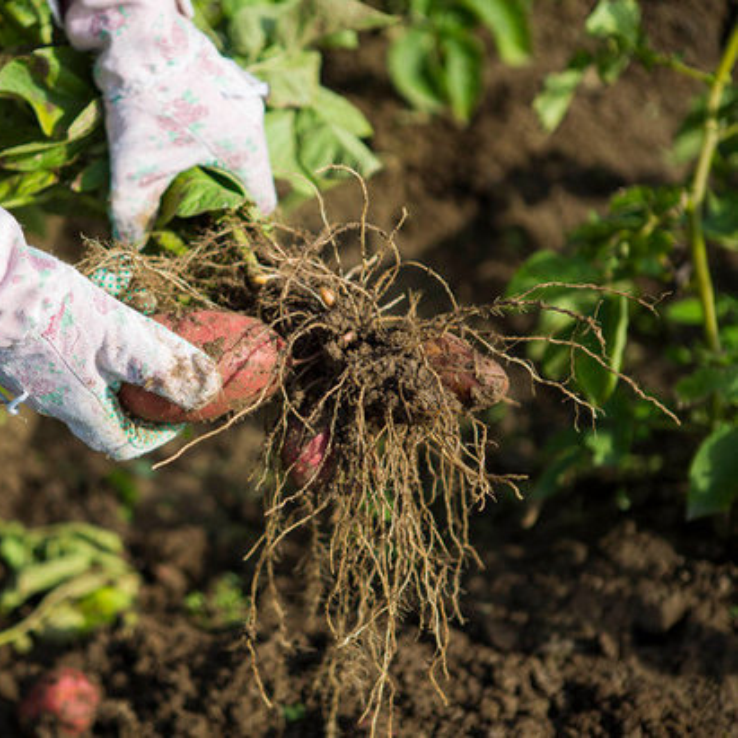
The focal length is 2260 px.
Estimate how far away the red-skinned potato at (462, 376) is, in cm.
110.1
